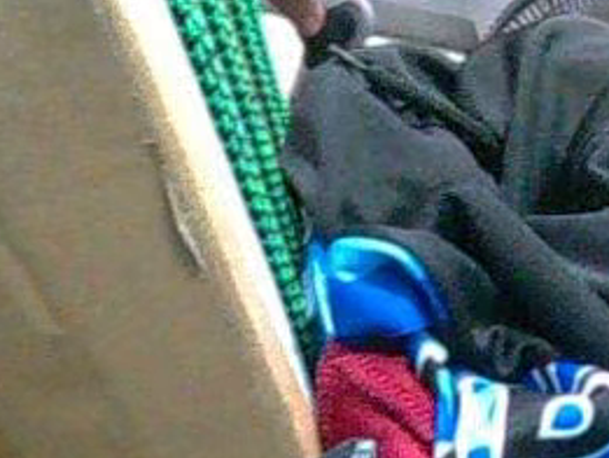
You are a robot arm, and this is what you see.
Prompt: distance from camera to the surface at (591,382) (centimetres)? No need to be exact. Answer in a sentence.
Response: Along the camera's viewing axis, the surface at (591,382) is 21 cm out.

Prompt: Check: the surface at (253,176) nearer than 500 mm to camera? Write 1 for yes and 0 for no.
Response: 1

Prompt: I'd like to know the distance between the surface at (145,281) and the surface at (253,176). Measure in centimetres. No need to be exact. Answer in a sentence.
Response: As the crow flies, the surface at (145,281) to the surface at (253,176) is 6 cm.

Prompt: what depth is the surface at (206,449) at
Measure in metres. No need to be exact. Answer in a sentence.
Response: The z-distance from the camera to the surface at (206,449) is 0.20 m.

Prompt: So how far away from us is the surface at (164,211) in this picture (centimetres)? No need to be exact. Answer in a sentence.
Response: The estimated depth of the surface at (164,211) from the camera is 17 cm.

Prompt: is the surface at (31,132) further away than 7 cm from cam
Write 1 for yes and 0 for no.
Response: 1

